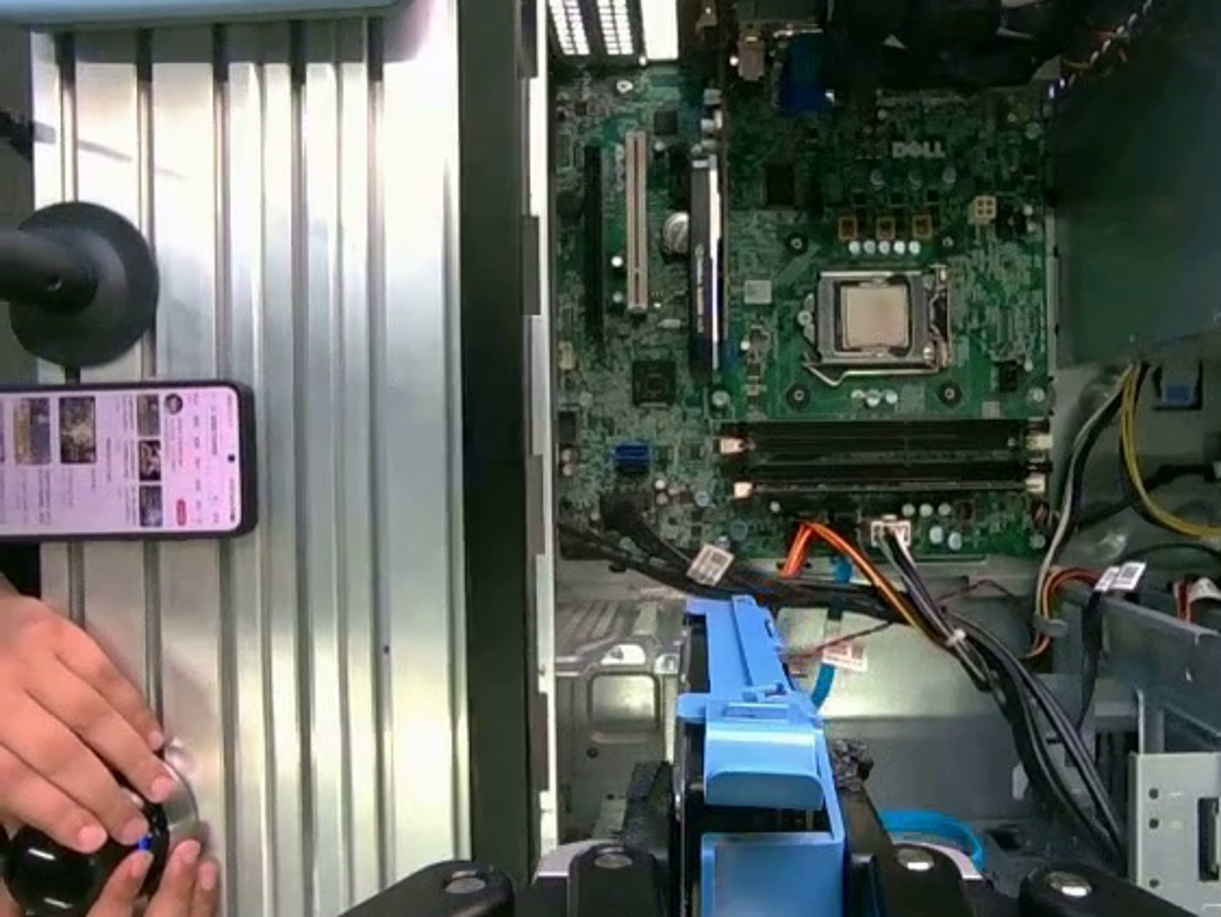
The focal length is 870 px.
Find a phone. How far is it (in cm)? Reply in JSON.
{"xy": [122, 459], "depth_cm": 42.9}
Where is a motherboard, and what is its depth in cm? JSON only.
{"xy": [804, 333], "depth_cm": 42.2}
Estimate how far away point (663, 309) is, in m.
0.42
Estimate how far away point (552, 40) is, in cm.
39.8
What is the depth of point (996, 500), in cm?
42.6
